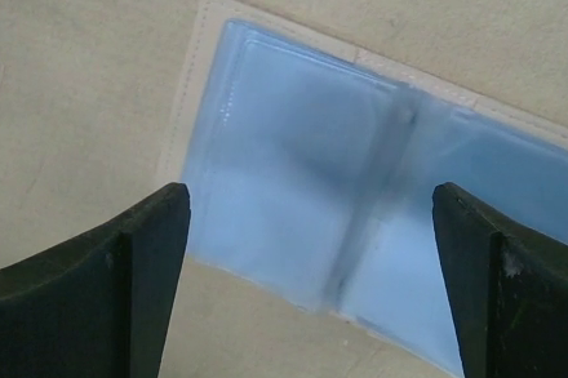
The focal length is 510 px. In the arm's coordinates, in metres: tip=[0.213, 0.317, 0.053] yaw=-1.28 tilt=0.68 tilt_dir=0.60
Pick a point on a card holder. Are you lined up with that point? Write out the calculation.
Card holder: pixel (313, 146)
Going straight down, the gripper lands at: (336, 158)
Error right in the picture ≈ -0.009 m
Error up in the picture ≈ 0.005 m
Picture right, in the arm's axes = (cos(yaw), sin(yaw)) = (cos(-1.28), sin(-1.28)) = (0.287, -0.958)
Picture up, in the arm's axes = (-sin(yaw), cos(yaw)) = (0.958, 0.287)
Move = error right × picture right + error up × picture up = -0.009 × (0.287, -0.958) + 0.005 × (0.958, 0.287) = (0.002, 0.010) m
Goal = tip + move = (0.213, 0.317) + (0.002, 0.010) = (0.215, 0.327) m
Length of the move = √(0.002² + 0.010²) = 0.010 m
Lined up (within 0.02 m)? 0.010 < 0.02, so yes
